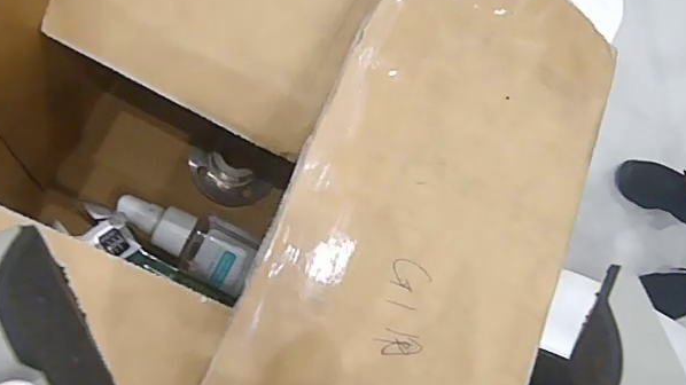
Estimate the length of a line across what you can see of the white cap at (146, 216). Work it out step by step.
Actual size: about 4.7 cm
Opposite edges: (117, 202), (188, 237)
Size in the image = sqrt((188 - 117)^2 + (237 - 202)^2) = 79 px
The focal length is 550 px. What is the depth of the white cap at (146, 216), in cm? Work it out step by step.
Distance = focal length * actual size / size in the image = 550 * 4.7 / 79 = 32.7 cm
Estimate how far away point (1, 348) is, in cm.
8.2
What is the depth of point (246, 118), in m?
0.231
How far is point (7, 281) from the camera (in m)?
0.091
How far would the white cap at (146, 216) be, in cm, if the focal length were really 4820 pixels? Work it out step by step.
Distance = focal length * actual size / size in the image = 4820 * 4.7 / 79 = 286.8 cm
